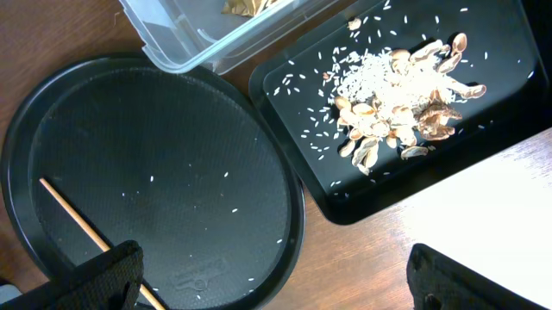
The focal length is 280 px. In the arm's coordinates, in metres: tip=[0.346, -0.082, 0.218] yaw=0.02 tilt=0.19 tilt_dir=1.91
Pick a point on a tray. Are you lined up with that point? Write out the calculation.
Tray: at (506, 115)
Spot straight below the gripper: (286, 136)
Error right in the image ≈ 0.228 m
Error up in the image ≈ 0.024 m
Image right, in the arm's axes = (cos(yaw), sin(yaw)) = (cos(0.02), sin(0.02)) = (1.000, 0.020)
Image up, in the arm's axes = (-sin(yaw), cos(yaw)) = (-0.020, 1.000)
Move = error right × image right + error up × image up = 0.228 × (1.000, 0.020) + 0.024 × (-0.020, 1.000) = (0.228, 0.029) m
New position = tip + move = (0.346, -0.082) + (0.228, 0.029) = (0.574, -0.053) m
Distance to move = √(0.228² + 0.029²) = 0.230 m
Lined up (within 0.02 m)? 0.230 ≥ 0.02, so no
